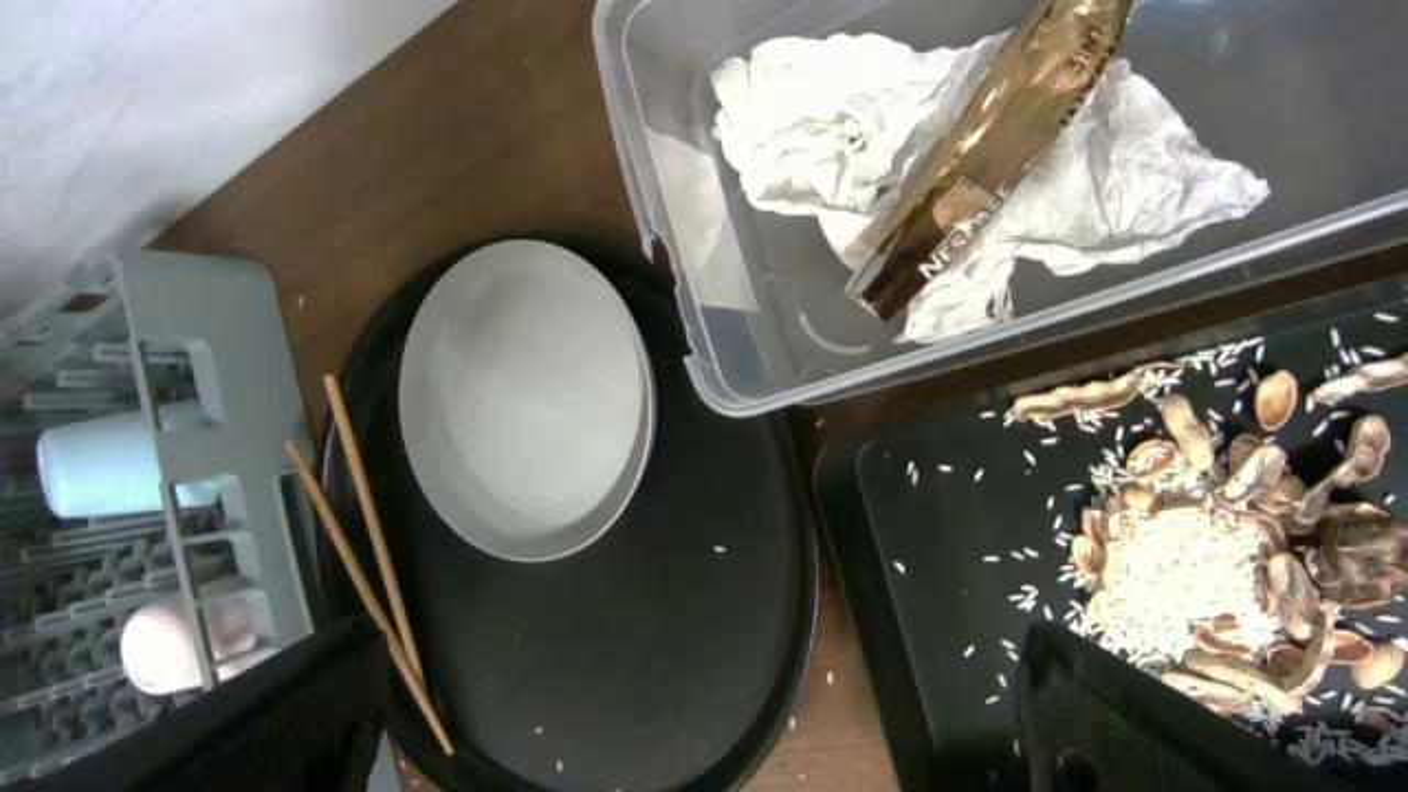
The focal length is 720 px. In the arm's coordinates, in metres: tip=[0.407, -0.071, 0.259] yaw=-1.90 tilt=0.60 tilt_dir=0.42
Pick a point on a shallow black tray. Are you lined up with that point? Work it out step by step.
Shallow black tray: pixel (927, 526)
Going straight down, the gripper lands at: (939, 469)
Offset right in the picture ≈ -0.005 m
Offset up in the picture ≈ -0.027 m
Picture right, in the arm's axes = (cos(yaw), sin(yaw)) = (cos(-1.90), sin(-1.90)) = (-0.323, -0.946)
Picture up, in the arm's axes = (-sin(yaw), cos(yaw)) = (0.946, -0.323)
Move = offset right × picture right + offset up × picture up = -0.005 × (-0.323, -0.946) + (-0.027) × (0.946, -0.323) = (-0.024, 0.013) m
Goal = tip + move = (0.407, -0.071) + (-0.024, 0.013) = (0.383, -0.058) m
Length of the move = √((-0.024)² + 0.013²) = 0.027 m
Lined up (within 0.02 m)? 0.027 ≥ 0.02, so no
